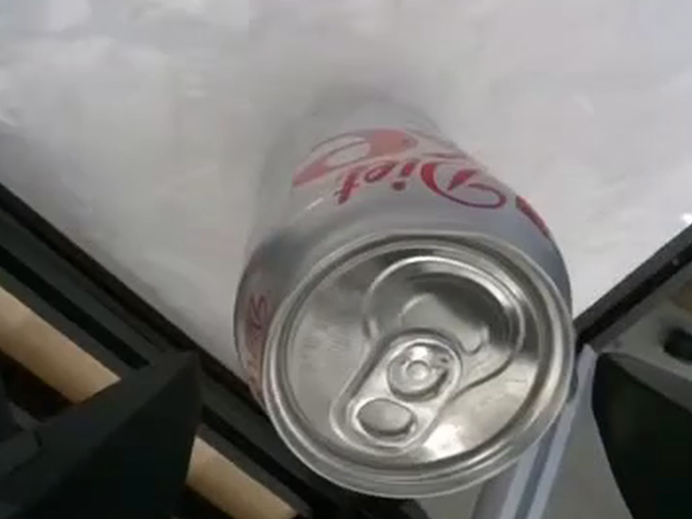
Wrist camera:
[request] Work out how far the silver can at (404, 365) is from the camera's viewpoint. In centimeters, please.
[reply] 11.7 cm from the camera.
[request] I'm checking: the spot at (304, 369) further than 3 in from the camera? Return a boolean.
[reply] true
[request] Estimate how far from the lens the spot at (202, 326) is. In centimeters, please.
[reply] That's 24.2 cm.
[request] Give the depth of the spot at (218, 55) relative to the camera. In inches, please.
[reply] The camera is 8.1 in from the spot at (218, 55).
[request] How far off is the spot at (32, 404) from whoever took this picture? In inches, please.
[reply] The depth is 8.7 in.
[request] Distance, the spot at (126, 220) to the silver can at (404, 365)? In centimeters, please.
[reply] 14.3 cm
